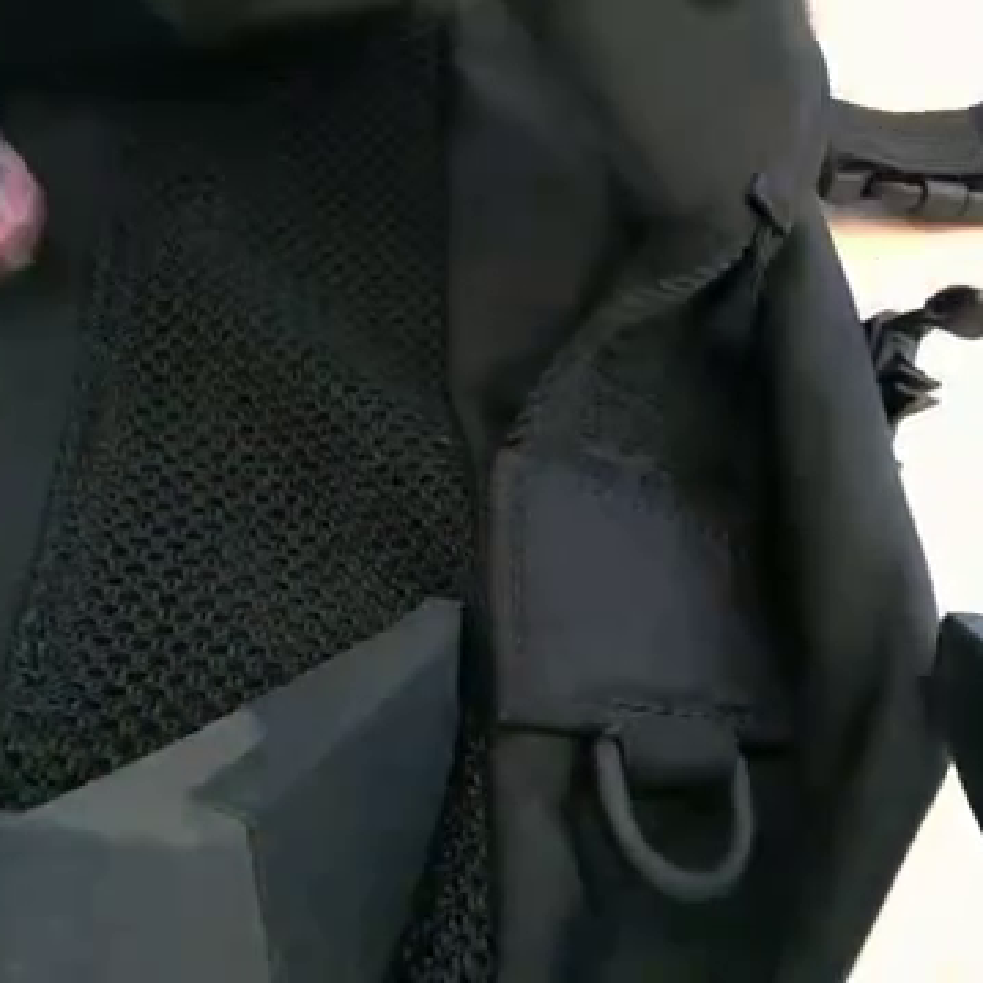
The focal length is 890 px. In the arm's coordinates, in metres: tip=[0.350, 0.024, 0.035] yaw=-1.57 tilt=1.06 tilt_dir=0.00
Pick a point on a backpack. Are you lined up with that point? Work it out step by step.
Backpack: pixel (458, 417)
Where the gripper would land if it went straight down: (705, 677)
Offset right in the picture ~ -0.034 m
Offset up in the picture ~ 0.038 m
Picture right, in the arm's axes = (cos(yaw), sin(yaw)) = (cos(-1.57), sin(-1.57)) = (0.001, -1.000)
Picture up, in the arm's axes = (-sin(yaw), cos(yaw)) = (1.000, 0.001)
Move = offset right * picture right + offset up * picture up = -0.034 * (0.001, -1.000) + 0.038 * (1.000, 0.001) = (0.038, 0.034) m
Target = tip + move = (0.350, 0.024) + (0.038, 0.034) = (0.388, 0.058) m
Length of the move = sqrt(0.038**2 + 0.034**2) = 0.051 m
Lined up (within 0.02 m)? 0.051 >= 0.02, so no
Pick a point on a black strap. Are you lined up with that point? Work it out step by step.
Black strap: pixel (937, 162)
Where the gripper would land if it went straight down: (705, 677)
Offset right in the picture ~ 0.068 m
Offset up in the picture ~ 0.152 m
Picture right, in the arm's axes = (cos(yaw), sin(yaw)) = (cos(-1.57), sin(-1.57)) = (0.001, -1.000)
Picture up, in the arm's axes = (-sin(yaw), cos(yaw)) = (1.000, 0.001)
Move = offset right * picture right + offset up * picture up = 0.068 * (0.001, -1.000) + 0.152 * (1.000, 0.001) = (0.152, -0.068) m
Target = tip + move = (0.350, 0.024) + (0.152, -0.068) = (0.502, -0.044) m
Length of the move = sqrt(0.152**2 + (-0.068)**2) = 0.167 m
Lined up (within 0.02 m)? 0.167 >= 0.02, so no
